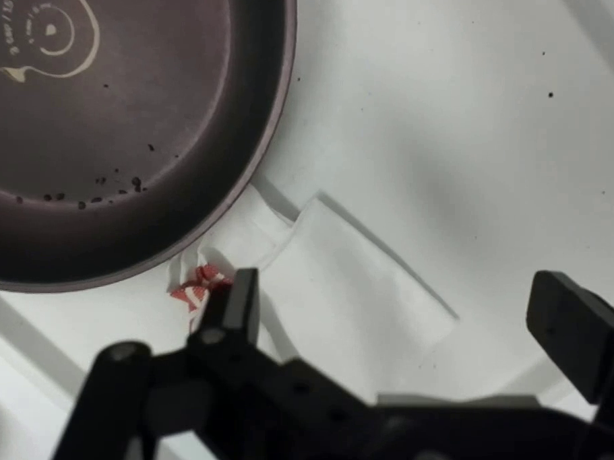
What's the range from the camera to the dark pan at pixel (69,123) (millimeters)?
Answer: 323 millimeters
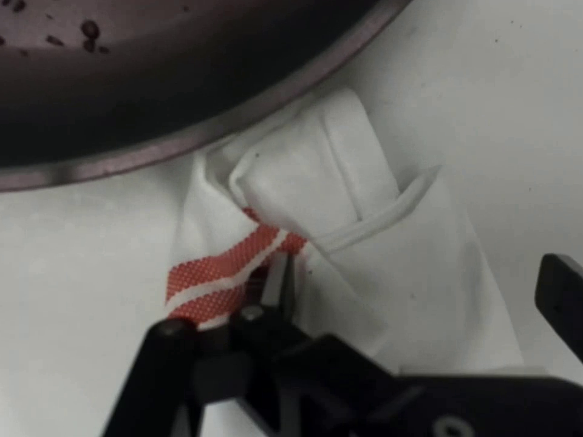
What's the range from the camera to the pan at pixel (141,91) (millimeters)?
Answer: 157 millimeters
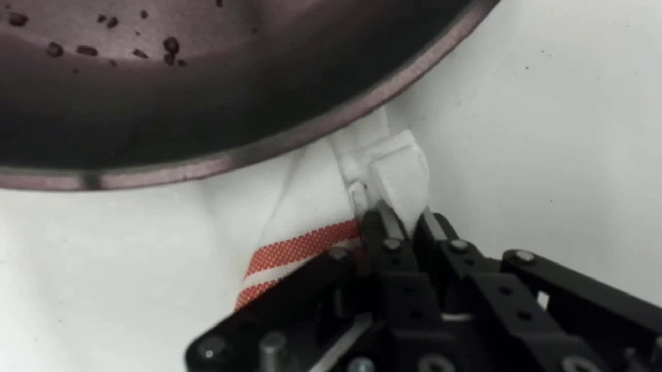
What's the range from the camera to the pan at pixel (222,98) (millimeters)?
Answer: 146 millimeters
